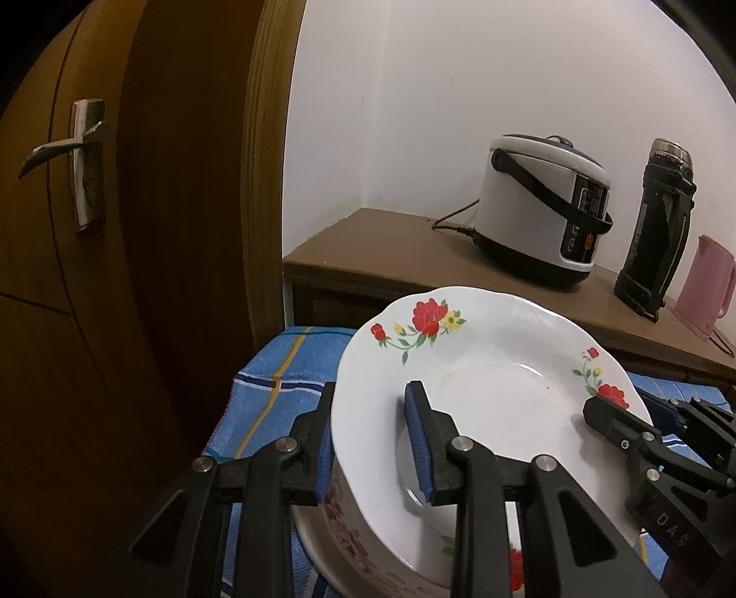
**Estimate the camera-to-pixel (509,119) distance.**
47.6 cm

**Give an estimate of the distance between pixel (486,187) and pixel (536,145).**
10.6 cm

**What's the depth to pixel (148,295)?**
27.9 cm

